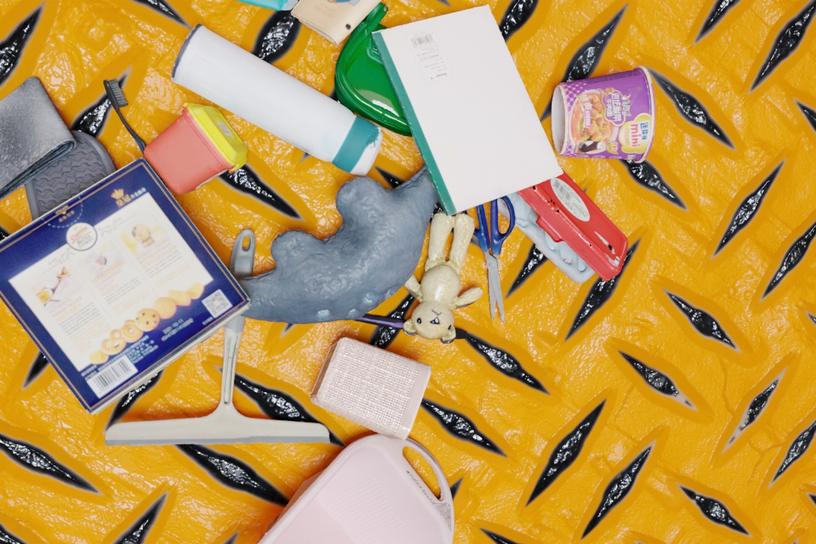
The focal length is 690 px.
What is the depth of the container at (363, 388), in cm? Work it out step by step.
Opposite edges: (320, 371), (419, 407)
Physical size ≈ 12.3 cm
Apparent size = sqrt((419 - 320)^2 + (407 - 371)^2) = 105 px
Depth = focal length * physical size / apparent size = 690 * 12.3 / 105 = 80.8 cm
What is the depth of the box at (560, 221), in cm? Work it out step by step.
Opposite edges: (527, 187), (614, 276)
Physical size ≈ 15.1 cm
Apparent size = sqrt((614 - 527)^2 + (276 - 187)^2) = 124 px
Depth = focal length * physical size / apparent size = 690 * 15.1 / 124 = 84.0 cm
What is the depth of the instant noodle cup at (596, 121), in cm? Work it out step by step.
Opposite edges: (552, 115), (654, 115)
Physical size ≈ 11.9 cm
Apparent size = 654 - 552 = 102 px
Depth = focal length * physical size / apparent size = 690 * 11.9 / 102 = 80.5 cm
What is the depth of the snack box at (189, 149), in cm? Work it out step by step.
Opposite edges: (160, 178), (230, 124)
Physical size ≈ 9.2 cm
Apparent size = sqrt((230 - 160)^2 + (178 - 124)^2) = 88 px
Depth = focal length * physical size / apparent size = 690 * 9.2 / 88 = 72.1 cm
